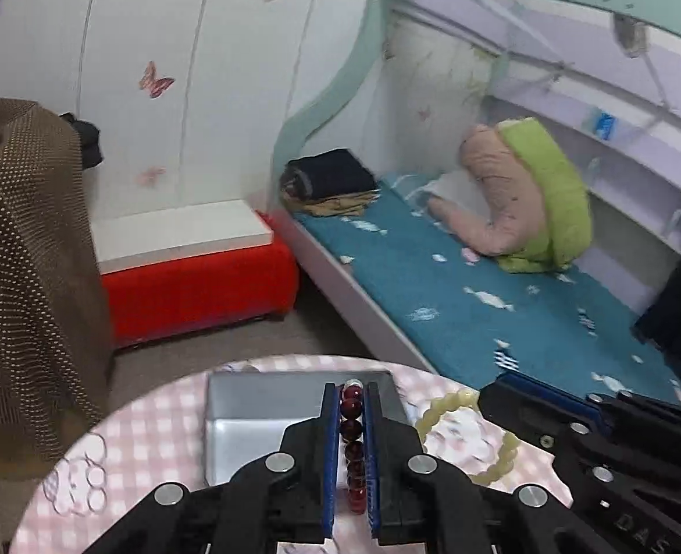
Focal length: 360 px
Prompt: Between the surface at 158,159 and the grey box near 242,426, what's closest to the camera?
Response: grey box near 242,426

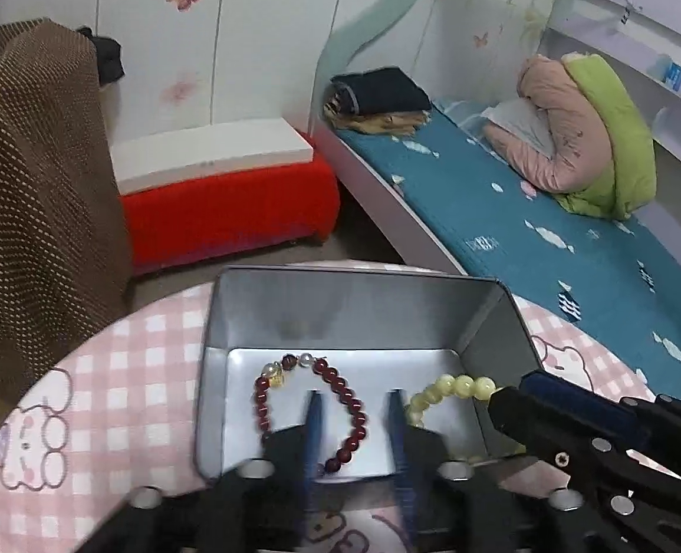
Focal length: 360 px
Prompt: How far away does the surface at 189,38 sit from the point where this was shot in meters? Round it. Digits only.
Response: 0.9

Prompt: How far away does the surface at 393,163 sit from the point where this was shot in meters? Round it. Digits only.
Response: 1.0

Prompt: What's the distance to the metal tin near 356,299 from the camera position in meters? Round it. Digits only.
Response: 0.2

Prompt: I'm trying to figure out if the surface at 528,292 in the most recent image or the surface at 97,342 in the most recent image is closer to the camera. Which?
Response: surface at 97,342 in the most recent image

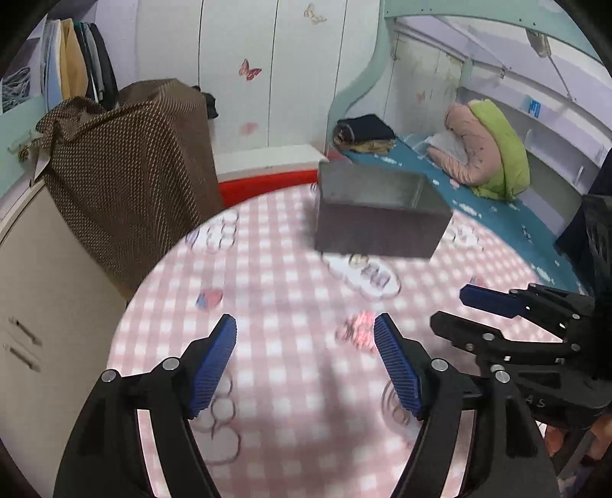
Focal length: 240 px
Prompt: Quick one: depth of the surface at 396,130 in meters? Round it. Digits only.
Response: 1.5

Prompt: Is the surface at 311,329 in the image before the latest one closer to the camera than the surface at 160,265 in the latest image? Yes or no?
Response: Yes.

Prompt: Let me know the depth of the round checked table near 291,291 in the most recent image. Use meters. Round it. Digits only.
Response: 0.2

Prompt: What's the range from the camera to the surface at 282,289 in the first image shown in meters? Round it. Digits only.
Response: 1.4

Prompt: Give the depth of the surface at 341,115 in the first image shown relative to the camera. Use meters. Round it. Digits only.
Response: 1.4

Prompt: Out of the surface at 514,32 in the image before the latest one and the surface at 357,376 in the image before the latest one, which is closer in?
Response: surface at 357,376 in the image before the latest one

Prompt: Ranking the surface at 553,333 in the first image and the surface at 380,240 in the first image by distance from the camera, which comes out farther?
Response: surface at 380,240 in the first image

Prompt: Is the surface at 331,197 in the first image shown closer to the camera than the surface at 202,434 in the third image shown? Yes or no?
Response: No.

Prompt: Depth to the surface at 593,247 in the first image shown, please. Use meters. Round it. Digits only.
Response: 1.4

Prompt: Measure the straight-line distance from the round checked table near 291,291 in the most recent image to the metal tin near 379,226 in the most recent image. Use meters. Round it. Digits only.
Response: 0.1

